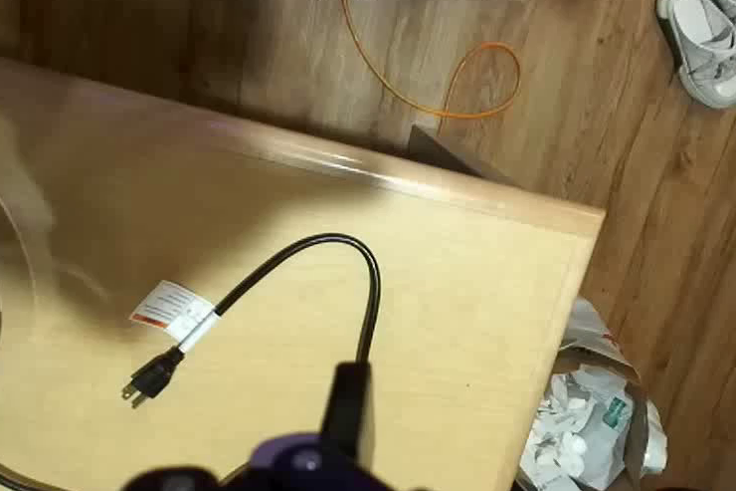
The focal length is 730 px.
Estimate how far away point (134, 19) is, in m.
1.229
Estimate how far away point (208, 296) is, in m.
0.637
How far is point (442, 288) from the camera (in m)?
0.663
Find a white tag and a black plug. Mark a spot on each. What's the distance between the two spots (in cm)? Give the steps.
White tag: at (175, 308), depth ≈ 62.5 cm
Black plug: at (148, 382), depth ≈ 64.7 cm
Gap in the image plane ≈ 7.3 cm
Depth gap = 64.7 - 62.5 = 2.2 cm
Distance = √(gap in the image plane² + depth gap²) = √(7.3² + 2.2²) = 7.6 cm
